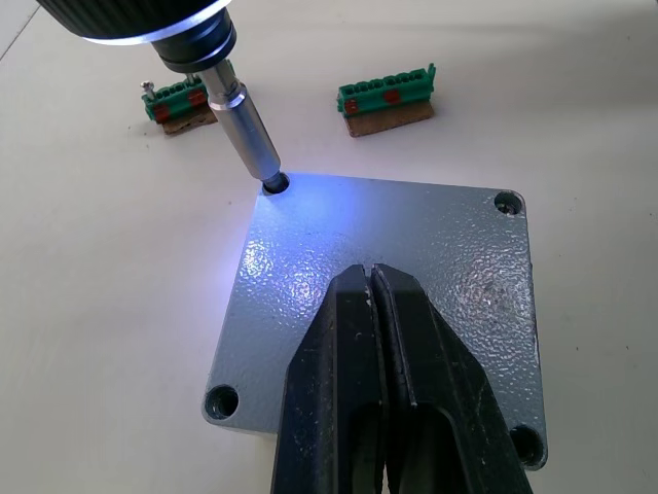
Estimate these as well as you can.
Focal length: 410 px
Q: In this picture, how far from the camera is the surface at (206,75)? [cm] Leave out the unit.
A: 8
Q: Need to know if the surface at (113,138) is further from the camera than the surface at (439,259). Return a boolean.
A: True
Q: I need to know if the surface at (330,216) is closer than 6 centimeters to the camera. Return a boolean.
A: False
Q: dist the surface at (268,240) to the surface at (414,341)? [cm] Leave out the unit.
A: 6
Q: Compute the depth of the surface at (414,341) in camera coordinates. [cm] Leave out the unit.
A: 6
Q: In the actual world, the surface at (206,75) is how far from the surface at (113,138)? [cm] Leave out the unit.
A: 14
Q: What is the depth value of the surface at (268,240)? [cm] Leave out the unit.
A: 11
